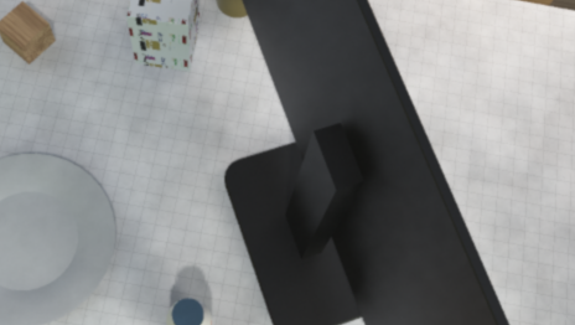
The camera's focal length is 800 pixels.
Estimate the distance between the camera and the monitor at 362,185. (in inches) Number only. 26.8
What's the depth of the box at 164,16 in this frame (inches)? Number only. 34.6
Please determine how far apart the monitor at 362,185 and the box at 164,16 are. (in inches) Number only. 13.2
